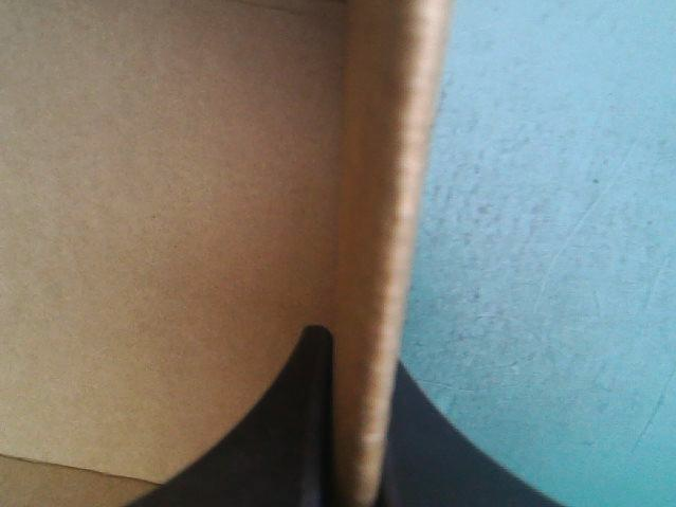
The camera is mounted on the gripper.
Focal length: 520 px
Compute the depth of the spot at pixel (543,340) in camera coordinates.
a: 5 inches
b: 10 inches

b

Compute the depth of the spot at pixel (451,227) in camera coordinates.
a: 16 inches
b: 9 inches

b

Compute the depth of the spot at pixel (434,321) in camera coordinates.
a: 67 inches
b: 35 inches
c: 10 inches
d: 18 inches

c

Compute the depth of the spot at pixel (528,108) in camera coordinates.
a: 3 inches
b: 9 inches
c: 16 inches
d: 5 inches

b

